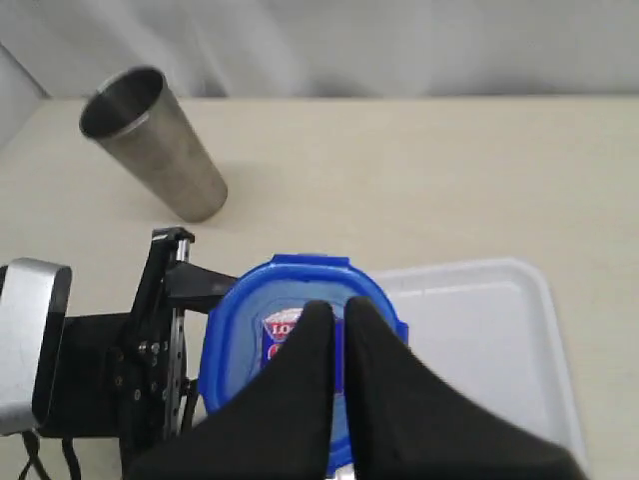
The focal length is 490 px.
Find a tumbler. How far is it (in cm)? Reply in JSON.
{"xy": [155, 145], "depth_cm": 45.6}
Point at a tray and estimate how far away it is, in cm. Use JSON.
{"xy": [479, 341], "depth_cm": 38.3}
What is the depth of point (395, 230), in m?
0.46
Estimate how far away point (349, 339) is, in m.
0.10
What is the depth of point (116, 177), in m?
0.65
